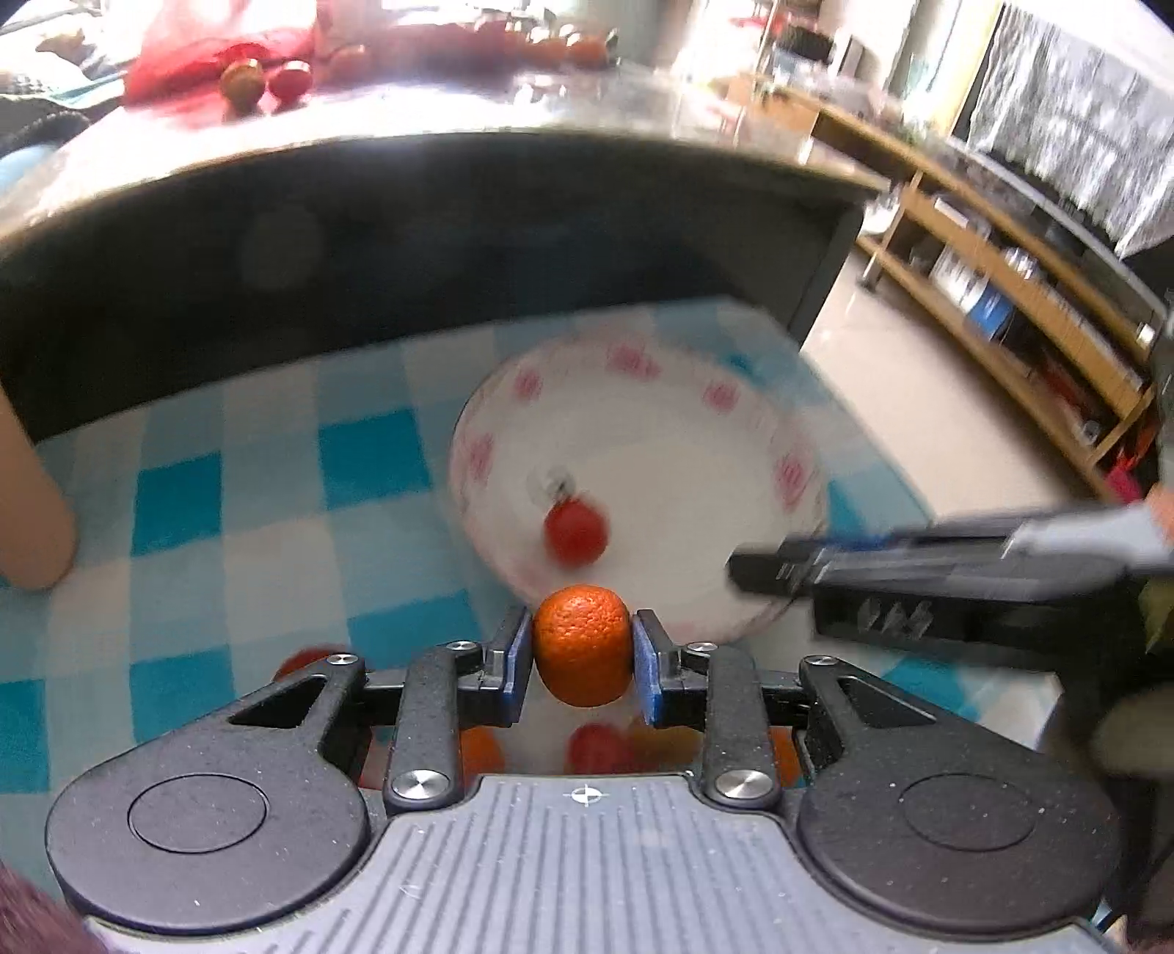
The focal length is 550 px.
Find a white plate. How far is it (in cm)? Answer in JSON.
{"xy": [695, 465], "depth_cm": 29.4}
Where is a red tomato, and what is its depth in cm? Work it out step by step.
Pixel: (577, 528)
Endpoints: (551, 509), (598, 556)
Span in pixels = sqrt((598 - 551)^2 + (556 - 509)^2) = 66 px
Physical span: about 2.9 cm
Distance = focal length * physical span / span in pixels = 550 * 2.9 / 66 = 24.2 cm
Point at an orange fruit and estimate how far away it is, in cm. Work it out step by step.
Pixel: (580, 624)
Endpoints: (583, 584), (583, 707)
Span in pixels = 707 - 584 = 123 px
Physical span: about 3.4 cm
Distance = focal length * physical span / span in pixels = 550 * 3.4 / 123 = 15.2 cm
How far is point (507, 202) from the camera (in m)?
0.26
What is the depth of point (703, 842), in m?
0.05
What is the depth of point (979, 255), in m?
0.87
